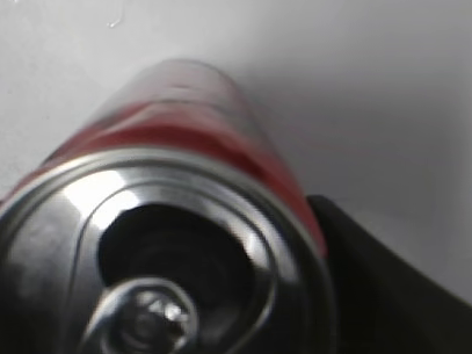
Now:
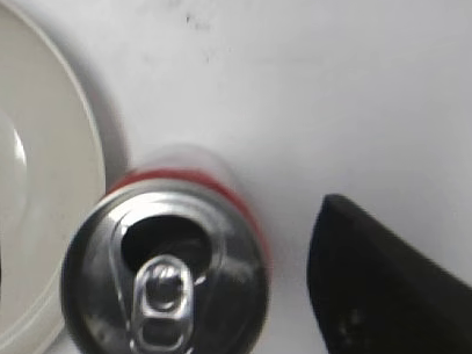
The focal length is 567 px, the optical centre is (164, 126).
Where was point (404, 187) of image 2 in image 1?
out of view
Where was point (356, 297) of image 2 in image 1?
on the gripper
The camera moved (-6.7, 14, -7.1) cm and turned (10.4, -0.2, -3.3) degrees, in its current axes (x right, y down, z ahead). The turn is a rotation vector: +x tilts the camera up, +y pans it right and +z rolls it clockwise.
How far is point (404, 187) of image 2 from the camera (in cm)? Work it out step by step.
Same point in image 1: out of view, so can't triangulate
Depth ~ 27.6 cm
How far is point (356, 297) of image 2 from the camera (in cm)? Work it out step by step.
Same point in image 1: it moves with the camera, so can't triangulate
Depth ~ 10.1 cm
